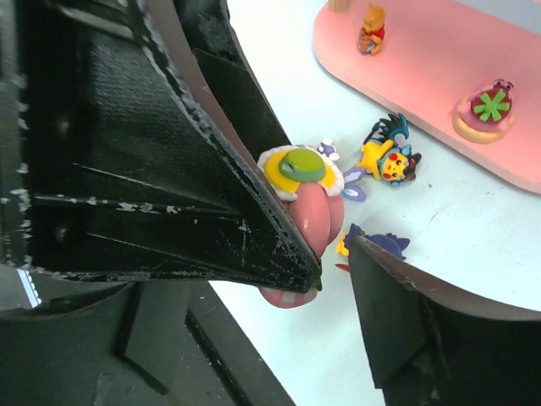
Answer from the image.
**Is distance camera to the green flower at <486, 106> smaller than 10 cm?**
no

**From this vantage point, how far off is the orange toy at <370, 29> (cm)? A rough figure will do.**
37 cm

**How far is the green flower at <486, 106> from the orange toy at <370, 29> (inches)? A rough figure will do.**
6 in

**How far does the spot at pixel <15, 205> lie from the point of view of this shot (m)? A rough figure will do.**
0.07 m

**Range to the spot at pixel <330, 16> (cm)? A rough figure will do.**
44 cm

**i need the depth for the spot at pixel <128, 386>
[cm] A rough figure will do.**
8 cm

